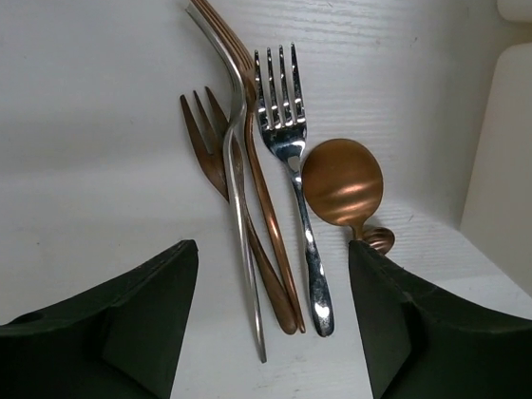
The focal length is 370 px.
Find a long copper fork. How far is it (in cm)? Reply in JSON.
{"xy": [240, 55], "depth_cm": 19.3}
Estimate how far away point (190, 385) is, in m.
0.260
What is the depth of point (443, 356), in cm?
6.1
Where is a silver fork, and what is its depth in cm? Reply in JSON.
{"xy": [283, 138], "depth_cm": 21.3}
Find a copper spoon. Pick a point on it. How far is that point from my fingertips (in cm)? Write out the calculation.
Where the fingertips would meet: at (270, 248), depth ≈ 14.9 cm
Copper spoon: at (342, 176), depth ≈ 22.2 cm
Ahead = object depth - fingertip depth = 22.2 - 14.9 = 7.3 cm
Right of the fingertips ≈ 4.0 cm
Down from the fingertips ≈ -3.5 cm
Distance = sqrt(ahead^2 + right^2 + down^2) = sqrt(7.3^2 + 4.0^2 + (-3.5)^2) = 9.0 cm
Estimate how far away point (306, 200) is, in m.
0.225
